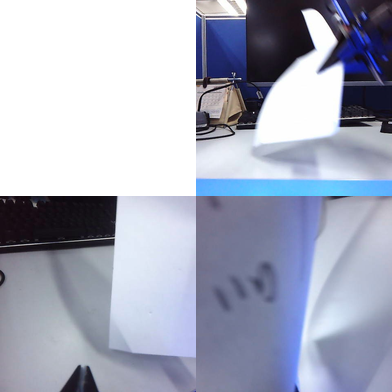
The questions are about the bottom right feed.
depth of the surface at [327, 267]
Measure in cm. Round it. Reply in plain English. Approximately 29 centimeters.
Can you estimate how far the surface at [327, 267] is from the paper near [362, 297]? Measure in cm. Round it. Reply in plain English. Just about 8 centimeters.
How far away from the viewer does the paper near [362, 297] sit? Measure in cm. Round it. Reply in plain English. 23 centimeters.
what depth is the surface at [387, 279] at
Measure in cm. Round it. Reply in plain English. Roughly 22 centimeters.
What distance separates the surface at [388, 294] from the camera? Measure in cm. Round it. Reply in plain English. That's 21 centimeters.
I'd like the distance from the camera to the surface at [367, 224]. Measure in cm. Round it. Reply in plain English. I'd say 26 centimeters.
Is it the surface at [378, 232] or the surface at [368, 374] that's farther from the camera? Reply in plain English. The surface at [378, 232].
